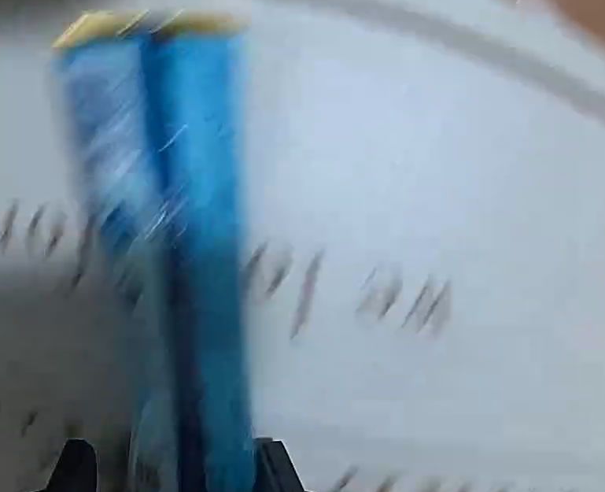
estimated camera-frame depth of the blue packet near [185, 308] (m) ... 0.102
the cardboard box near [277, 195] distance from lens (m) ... not in the image
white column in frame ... N
